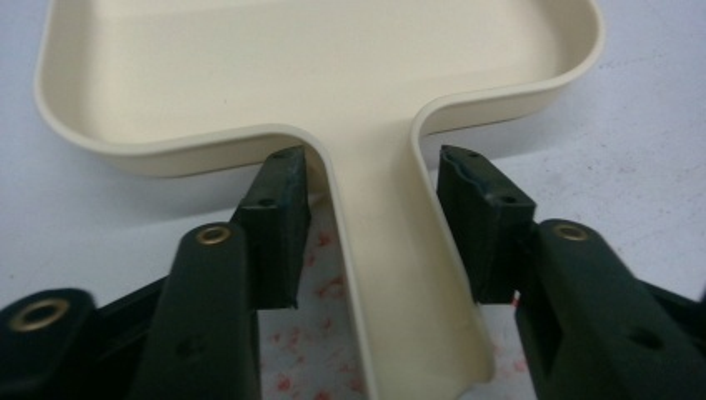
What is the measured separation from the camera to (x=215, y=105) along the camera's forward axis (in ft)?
0.368

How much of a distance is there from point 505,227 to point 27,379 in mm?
79

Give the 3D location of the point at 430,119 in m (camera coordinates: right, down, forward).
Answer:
(0.022, -0.022, 0.101)

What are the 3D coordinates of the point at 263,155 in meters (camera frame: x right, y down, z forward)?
(-0.024, -0.012, 0.100)

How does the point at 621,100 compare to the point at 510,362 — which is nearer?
the point at 510,362

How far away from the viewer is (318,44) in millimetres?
126

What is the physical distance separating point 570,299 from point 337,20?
4.56 inches

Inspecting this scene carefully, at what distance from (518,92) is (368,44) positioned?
55 mm

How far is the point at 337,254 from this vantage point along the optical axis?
0.095 m

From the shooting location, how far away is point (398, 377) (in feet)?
0.287

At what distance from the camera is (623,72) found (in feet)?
0.429

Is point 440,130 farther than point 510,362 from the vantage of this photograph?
Yes

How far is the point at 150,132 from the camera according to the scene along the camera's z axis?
10.9 cm

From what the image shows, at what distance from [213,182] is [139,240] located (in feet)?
0.087

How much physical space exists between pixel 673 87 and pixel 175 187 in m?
0.171

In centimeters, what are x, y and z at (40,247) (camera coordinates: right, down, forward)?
(-8.5, 1.3, 9.8)

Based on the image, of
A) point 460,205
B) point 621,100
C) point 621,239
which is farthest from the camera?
point 621,100

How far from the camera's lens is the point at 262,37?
126mm

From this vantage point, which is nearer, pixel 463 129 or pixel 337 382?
pixel 337 382

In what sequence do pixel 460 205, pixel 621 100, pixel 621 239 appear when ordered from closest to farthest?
pixel 460 205
pixel 621 239
pixel 621 100

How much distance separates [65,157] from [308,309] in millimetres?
87

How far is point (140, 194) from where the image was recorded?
104 millimetres

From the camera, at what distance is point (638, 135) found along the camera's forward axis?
0.120m
